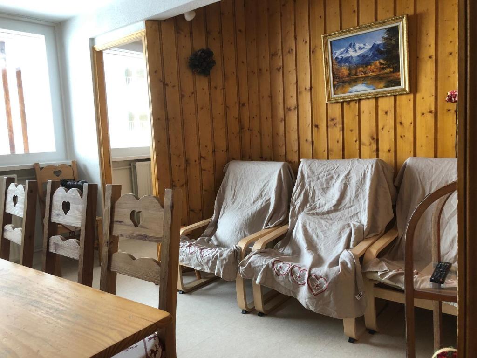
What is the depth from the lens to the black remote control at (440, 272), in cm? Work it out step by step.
Edges: (446, 261), (436, 283)
Real size across the line of sight ≈ 9.2 cm
Size in the image = sqrt((446 - 436)^2 + (283 - 261)^2) = 24 px
Focal length ≈ 400 px
Distance = focal length * real size / size in the image = 400 * 9.2 / 24 = 153.3 cm
